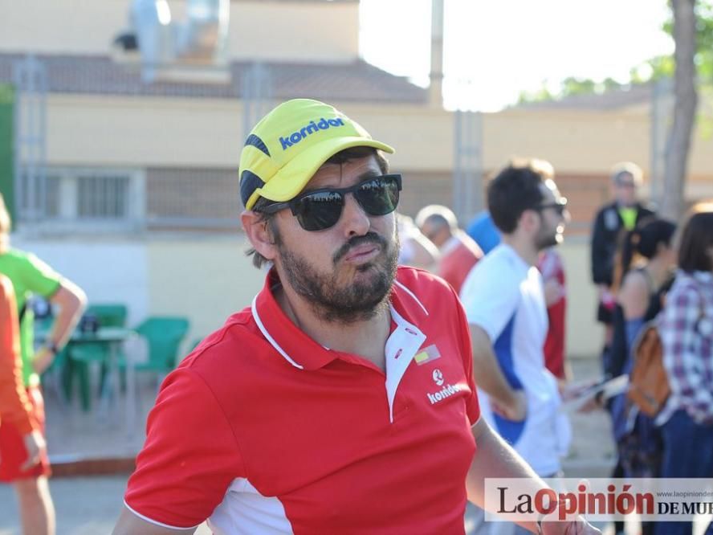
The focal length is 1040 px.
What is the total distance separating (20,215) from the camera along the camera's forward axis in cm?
1280

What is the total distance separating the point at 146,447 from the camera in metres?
2.34

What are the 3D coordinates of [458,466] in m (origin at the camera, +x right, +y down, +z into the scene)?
(0.25, 0.49, 2.55)

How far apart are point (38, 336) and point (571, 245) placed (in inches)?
299

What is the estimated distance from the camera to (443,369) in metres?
2.68

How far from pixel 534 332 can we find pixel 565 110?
13.4m

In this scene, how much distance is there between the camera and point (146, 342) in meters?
12.7

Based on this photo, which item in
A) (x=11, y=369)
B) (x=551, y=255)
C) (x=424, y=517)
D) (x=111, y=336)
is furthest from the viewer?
(x=111, y=336)

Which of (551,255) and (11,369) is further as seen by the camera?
(551,255)

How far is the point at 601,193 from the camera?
57.5ft

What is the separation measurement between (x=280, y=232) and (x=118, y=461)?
23.7 feet

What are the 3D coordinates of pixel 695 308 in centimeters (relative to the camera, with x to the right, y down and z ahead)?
(173, 21, 531)

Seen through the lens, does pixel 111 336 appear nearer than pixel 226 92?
Yes

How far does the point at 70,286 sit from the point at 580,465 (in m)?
4.74

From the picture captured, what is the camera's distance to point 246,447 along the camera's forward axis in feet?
7.60

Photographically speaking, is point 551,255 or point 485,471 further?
point 551,255

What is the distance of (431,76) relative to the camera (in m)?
13.5

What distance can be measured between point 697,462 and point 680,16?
8.10m

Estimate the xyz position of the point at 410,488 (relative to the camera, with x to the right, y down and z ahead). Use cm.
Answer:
(13, 51, 243)

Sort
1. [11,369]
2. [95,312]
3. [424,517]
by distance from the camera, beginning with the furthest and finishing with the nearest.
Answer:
[95,312], [11,369], [424,517]

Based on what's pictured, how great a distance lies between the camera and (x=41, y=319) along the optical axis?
37.7ft

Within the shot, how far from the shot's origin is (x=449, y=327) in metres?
2.82

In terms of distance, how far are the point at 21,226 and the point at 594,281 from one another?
6.89 meters
